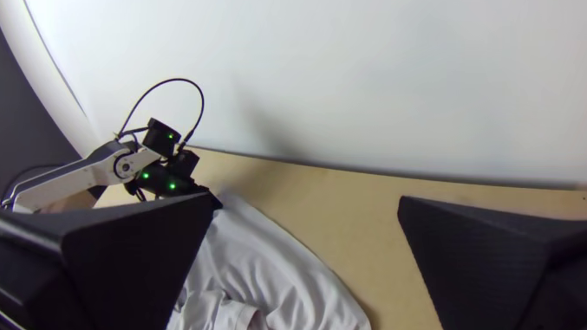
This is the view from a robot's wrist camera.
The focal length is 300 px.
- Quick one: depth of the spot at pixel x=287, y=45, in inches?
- 18.2 in
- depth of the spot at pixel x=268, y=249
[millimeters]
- 525 mm
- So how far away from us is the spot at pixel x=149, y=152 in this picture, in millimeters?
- 484 mm
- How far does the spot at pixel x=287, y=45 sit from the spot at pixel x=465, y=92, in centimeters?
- 30.3 cm
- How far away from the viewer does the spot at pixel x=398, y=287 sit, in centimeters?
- 43.0 cm
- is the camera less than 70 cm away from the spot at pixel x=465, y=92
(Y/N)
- Y
